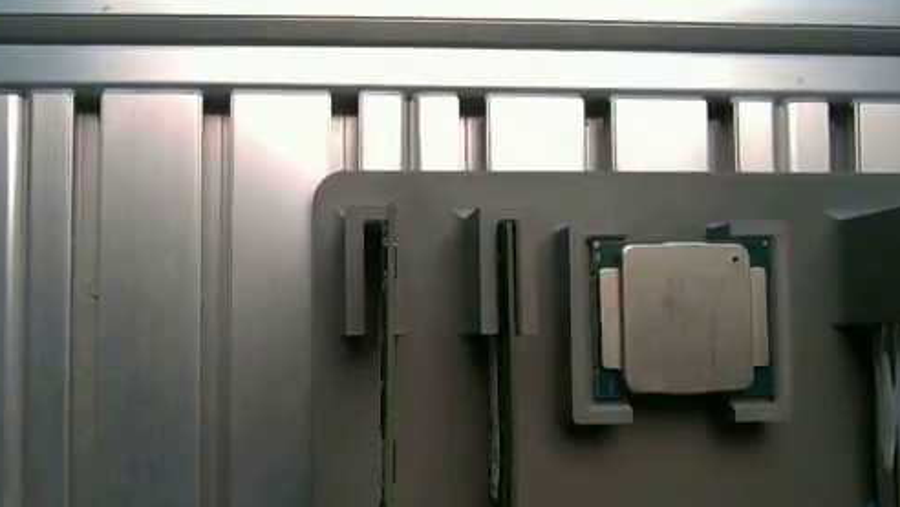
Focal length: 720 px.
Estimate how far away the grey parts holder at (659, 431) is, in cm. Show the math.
Real span: about 16.9 cm
Edge pixels: (313, 431), (871, 431)
Span in the image = 871 - 313 = 558 px
Distance = focal length * real span / span in the image = 720 * 16.9 / 558 = 21.8 cm
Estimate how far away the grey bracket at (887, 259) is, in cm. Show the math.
Real span: about 3.2 cm
Edge pixels: (886, 209), (889, 322)
Span in the image = sqrt((889 - 886)^2 + (322 - 209)^2) = 113 px
Distance = focal length * real span / span in the image = 720 * 3.2 / 113 = 20.4 cm
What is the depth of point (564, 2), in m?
0.228
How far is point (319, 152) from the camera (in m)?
0.223
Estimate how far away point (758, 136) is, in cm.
22.7
